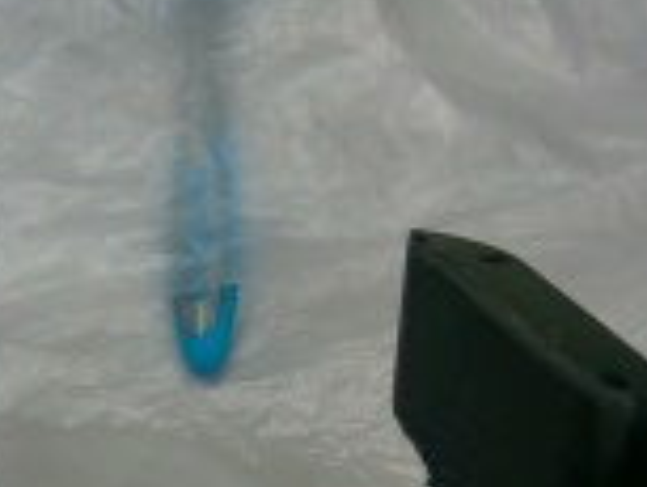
1. Answer this for the image: pixel x=158, y=307 closer to the camera than pixel x=260, y=65?
[A] Yes
[B] No
A
2. I want the one farther from the camera, pixel x=175, y=235 or pixel x=547, y=129.
[A] pixel x=175, y=235
[B] pixel x=547, y=129
B
3. Estimate, in the real 3D scene, the distance from pixel x=547, y=129 to pixel x=175, y=235. Round it.
3 in.
4. How do pixel x=551, y=163 and pixel x=128, y=400 compare, which is closer to the camera?
[A] pixel x=551, y=163
[B] pixel x=128, y=400
B
5. What is the depth value of pixel x=370, y=205?
[A] 15 in
[B] 32 in
[C] 7 in
C
6. Measure the straight-line distance from pixel x=158, y=307 to pixel x=551, y=163.
[A] 7 in
[B] 3 in
[C] 1 in
[D] 2 in
B
7. Tell me how far it is between pixel x=260, y=65 and pixel x=128, y=400.
[A] 5 in
[B] 3 in
B
